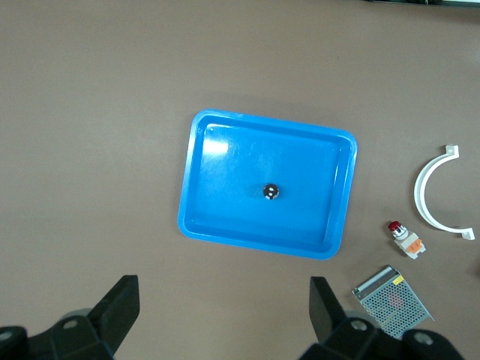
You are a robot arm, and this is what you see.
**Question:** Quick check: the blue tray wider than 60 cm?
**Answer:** Nope

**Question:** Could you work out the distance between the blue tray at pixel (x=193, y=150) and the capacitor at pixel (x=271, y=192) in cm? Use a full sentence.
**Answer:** Taking depth into account, the blue tray and the capacitor are 17.7 cm apart.

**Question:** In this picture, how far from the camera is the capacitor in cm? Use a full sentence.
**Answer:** Along the camera's viewing axis, the capacitor is 55.9 cm out.

